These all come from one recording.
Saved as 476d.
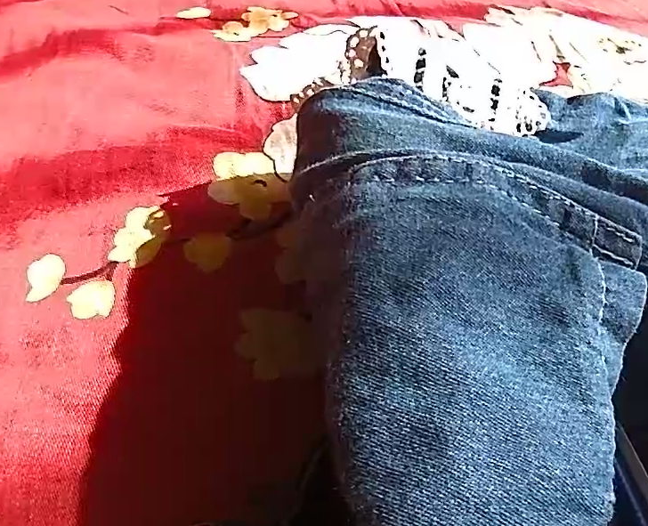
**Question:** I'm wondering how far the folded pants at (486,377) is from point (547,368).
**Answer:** Around 1.2 cm

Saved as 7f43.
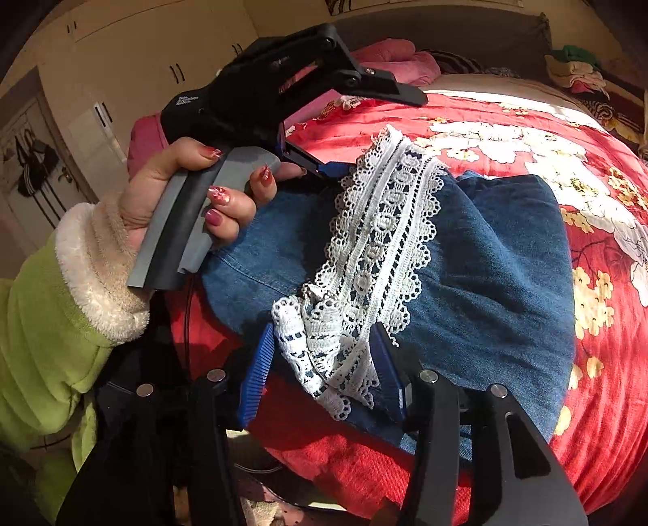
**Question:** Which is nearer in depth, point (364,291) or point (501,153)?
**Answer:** Point (364,291)

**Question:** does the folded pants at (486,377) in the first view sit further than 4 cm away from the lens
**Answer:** Yes

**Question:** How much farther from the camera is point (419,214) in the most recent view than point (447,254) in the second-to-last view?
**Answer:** 5.5 cm

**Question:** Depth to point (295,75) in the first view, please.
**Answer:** Around 22.2 cm

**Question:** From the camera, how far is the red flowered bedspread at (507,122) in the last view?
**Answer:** Around 31.8 cm

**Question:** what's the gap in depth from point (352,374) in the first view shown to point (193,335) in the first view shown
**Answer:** Around 6.1 cm

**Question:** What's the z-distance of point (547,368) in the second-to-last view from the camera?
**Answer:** Around 8.2 cm

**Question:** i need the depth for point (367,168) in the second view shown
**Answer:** Around 16.6 cm

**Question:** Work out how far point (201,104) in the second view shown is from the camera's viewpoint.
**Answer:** Around 11.1 cm

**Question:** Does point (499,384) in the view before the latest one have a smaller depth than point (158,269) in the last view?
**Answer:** Yes

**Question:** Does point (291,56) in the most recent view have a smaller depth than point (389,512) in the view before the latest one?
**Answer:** No

